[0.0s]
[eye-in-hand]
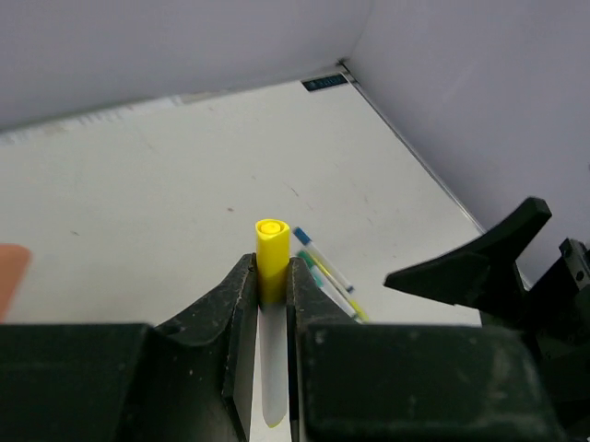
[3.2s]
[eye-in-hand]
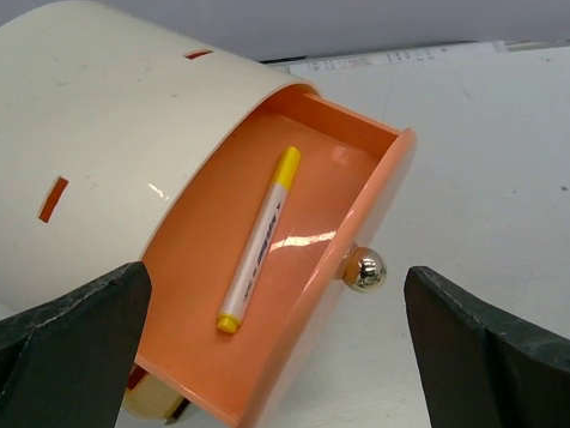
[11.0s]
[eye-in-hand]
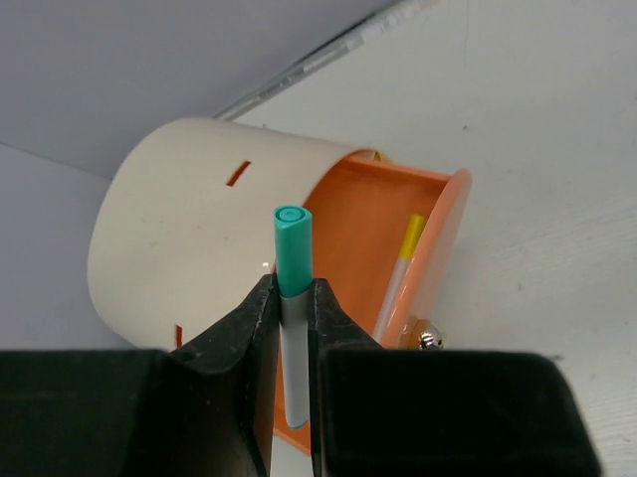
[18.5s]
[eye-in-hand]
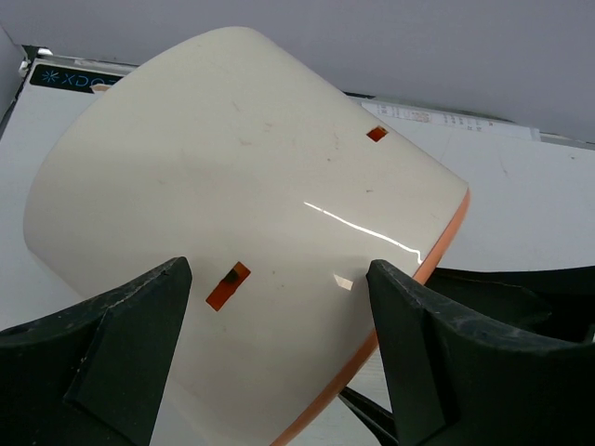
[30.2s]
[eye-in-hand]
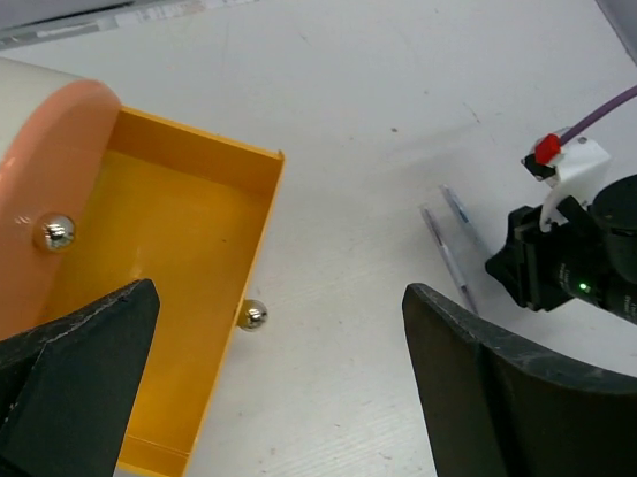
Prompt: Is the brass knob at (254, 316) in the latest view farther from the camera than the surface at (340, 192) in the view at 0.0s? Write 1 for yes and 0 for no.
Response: 0

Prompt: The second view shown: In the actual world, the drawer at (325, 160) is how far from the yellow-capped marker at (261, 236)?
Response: 7.4 centimeters.

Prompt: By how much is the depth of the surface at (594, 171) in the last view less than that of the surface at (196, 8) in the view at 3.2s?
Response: 19.2 centimeters.

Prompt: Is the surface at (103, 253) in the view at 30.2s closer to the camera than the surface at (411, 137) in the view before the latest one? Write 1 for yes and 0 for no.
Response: 1

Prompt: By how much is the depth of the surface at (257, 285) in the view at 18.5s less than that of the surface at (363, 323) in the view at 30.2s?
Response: 31.9 centimeters.

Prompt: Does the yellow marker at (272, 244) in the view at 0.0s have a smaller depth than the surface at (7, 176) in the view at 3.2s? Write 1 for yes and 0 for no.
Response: 1

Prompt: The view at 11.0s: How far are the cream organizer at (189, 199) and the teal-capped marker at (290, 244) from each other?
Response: 15.5 centimeters.

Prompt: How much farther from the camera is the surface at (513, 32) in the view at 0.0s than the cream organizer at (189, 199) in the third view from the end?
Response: 29.2 centimeters.

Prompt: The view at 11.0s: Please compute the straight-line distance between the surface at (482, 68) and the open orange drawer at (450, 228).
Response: 29.9 centimeters.

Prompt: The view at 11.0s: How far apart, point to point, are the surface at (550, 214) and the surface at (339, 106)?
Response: 27.3 centimeters.

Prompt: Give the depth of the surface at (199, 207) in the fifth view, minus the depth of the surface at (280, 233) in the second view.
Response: 9.1 centimeters.

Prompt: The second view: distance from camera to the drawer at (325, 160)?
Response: 30.7 centimeters.

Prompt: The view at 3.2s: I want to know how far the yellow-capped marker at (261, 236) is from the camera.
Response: 26.6 centimeters.

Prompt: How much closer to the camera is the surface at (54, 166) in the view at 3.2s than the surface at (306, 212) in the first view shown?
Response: 34.7 centimeters.

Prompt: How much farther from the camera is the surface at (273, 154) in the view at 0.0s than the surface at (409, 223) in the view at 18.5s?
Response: 44.8 centimeters.

